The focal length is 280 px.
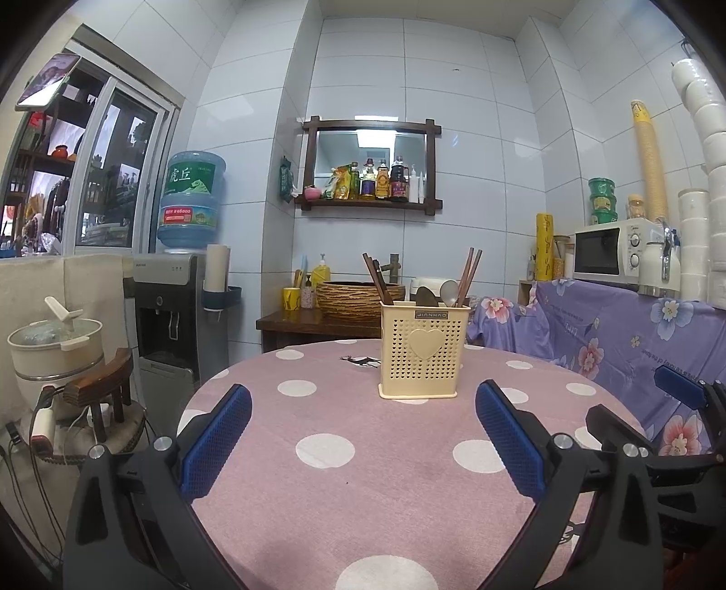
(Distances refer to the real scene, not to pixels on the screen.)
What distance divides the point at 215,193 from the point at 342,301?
0.68m

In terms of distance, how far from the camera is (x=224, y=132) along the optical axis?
39.89 inches

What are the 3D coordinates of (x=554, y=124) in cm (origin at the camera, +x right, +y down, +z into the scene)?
(113.3, -107.3, 109.5)

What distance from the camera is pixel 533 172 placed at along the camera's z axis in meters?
1.34

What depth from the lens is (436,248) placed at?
4.720 feet

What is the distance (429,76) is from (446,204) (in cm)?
91.7

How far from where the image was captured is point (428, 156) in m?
1.35

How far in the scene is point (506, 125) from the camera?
1.31 metres

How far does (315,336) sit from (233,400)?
1018mm

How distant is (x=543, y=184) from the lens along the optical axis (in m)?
1.35

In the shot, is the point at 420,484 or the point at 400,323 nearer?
the point at 420,484

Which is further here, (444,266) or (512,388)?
(444,266)

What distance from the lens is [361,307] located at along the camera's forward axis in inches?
41.66

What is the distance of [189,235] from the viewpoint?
2.882ft

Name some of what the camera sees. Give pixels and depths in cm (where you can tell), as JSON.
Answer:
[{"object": "cream perforated utensil holder", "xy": [424, 350], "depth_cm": 42.9}, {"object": "pot", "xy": [55, 345]}, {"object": "water dispenser", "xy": [182, 291]}, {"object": "woven basket", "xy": [347, 300], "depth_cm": 105.6}, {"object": "round pink polka-dot table", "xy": [340, 490], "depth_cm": 22.4}]

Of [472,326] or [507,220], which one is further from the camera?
[507,220]

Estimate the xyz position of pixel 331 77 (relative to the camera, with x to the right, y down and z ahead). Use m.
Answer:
(-0.206, -1.449, 1.328)

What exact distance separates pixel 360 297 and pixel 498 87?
67.35 inches
